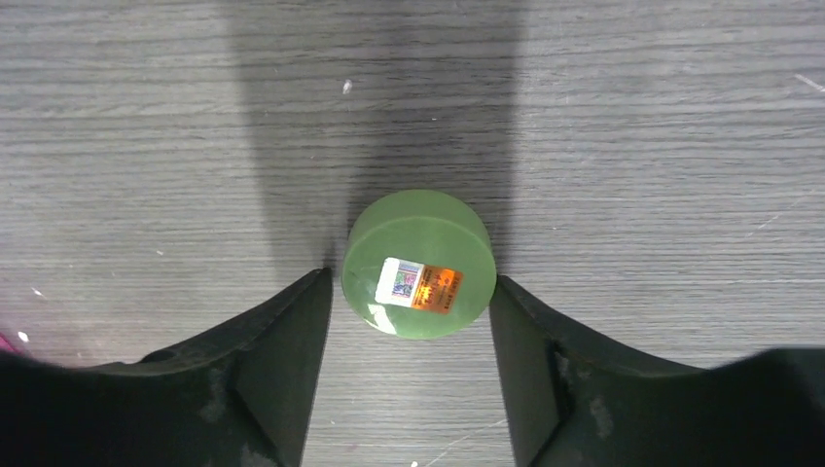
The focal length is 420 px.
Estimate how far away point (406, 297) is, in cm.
13.5
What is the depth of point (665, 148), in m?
0.13
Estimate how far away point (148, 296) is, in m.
0.16
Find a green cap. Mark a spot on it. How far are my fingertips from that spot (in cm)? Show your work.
Where the fingertips would meet: at (406, 282), depth ~ 14.9 cm
Green cap: at (419, 263), depth ~ 12.8 cm
Ahead = object depth - fingertip depth = 12.8 - 14.9 = -2.1 cm
Right of the fingertips ~ 0.5 cm
Down from the fingertips ~ -0.8 cm
Straight-line distance = sqrt(ahead**2 + right**2 + down**2) = sqrt((-2.1)**2 + 0.5**2 + (-0.8)**2) = 2.3 cm
